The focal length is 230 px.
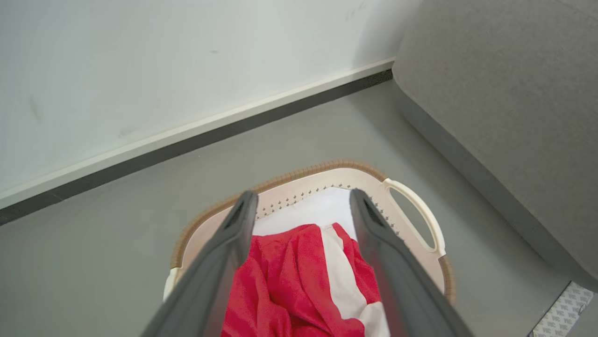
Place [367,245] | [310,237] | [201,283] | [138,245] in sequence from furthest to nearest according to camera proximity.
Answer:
1. [138,245]
2. [310,237]
3. [367,245]
4. [201,283]

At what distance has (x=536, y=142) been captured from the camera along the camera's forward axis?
306 mm

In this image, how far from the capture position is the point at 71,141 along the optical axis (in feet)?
1.242

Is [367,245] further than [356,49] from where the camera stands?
No

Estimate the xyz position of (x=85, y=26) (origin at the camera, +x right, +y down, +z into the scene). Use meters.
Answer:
(-0.280, -0.199, 0.279)

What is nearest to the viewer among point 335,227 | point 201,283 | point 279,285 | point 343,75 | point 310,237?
point 201,283

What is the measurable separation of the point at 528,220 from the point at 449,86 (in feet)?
0.870

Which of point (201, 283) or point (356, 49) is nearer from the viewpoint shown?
point (201, 283)

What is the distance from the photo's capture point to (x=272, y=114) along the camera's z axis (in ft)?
1.816

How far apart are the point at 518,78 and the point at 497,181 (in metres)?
0.173

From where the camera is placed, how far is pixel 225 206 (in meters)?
0.292

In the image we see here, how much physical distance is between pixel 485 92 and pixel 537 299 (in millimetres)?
363

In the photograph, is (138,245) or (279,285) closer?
(279,285)

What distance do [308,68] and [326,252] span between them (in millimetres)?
412

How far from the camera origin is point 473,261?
0.406 meters

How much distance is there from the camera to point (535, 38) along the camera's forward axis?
0.271 m

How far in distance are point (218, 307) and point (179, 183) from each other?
0.473 meters

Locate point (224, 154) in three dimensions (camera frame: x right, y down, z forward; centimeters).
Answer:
(-17.0, -5.4, 51.8)

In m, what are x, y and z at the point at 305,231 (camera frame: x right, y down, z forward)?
(0.008, 0.068, 0.292)

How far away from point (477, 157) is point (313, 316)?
1.286 feet

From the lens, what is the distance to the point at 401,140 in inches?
21.87

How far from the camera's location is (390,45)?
0.575 metres

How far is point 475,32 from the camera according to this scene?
326mm
